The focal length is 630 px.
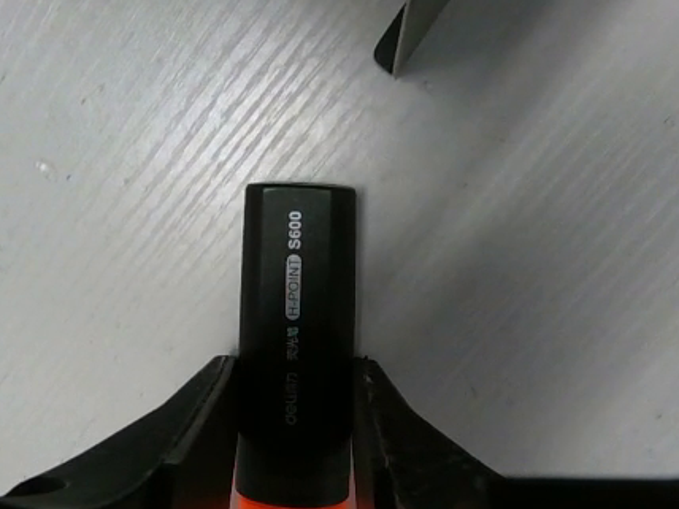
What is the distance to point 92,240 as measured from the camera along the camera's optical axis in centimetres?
15.0

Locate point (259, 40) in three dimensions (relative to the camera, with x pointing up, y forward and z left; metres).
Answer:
(0.047, 0.140, 0.018)

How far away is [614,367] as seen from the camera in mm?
147

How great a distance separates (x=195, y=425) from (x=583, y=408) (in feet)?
0.319

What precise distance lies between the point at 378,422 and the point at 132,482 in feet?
0.135

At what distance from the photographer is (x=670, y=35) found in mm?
135

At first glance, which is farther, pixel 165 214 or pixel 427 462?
pixel 165 214

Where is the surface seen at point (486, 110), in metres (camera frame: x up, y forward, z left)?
(0.031, 0.140, -0.032)

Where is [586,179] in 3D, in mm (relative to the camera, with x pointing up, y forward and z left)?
(16, 140, -54)

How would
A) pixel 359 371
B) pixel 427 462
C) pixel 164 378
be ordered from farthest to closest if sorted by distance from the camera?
pixel 164 378 → pixel 359 371 → pixel 427 462

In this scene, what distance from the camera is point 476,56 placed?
13.8 centimetres

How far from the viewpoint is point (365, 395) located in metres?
0.115

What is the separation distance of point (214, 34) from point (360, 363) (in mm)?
80

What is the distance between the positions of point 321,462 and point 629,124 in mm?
99

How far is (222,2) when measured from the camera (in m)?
0.140

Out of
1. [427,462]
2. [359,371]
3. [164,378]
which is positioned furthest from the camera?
[164,378]

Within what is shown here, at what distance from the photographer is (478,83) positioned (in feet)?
0.455

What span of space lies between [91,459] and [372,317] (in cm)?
7.9

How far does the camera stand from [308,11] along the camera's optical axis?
0.139 meters

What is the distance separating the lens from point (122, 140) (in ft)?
0.479

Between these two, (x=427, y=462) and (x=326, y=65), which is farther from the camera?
(x=326, y=65)

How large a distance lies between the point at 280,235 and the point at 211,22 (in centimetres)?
5.0

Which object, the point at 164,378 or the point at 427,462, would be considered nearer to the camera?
the point at 427,462
